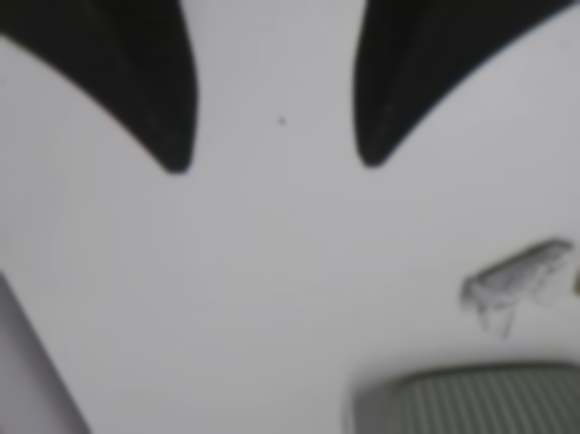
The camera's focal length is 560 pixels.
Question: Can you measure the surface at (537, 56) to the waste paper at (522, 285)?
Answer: ~165 mm

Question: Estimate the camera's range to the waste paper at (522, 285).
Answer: ~417 mm

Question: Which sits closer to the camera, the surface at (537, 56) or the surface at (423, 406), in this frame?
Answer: The surface at (537, 56)

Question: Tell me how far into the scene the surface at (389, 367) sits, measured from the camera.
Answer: ~495 mm

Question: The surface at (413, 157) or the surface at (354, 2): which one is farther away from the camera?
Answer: The surface at (413, 157)

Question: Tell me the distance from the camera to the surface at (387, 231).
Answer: ~410 mm

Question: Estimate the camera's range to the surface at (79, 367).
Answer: ~482 mm

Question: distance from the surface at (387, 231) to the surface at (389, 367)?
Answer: ~150 mm

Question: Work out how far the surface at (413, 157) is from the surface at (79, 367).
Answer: ~334 mm

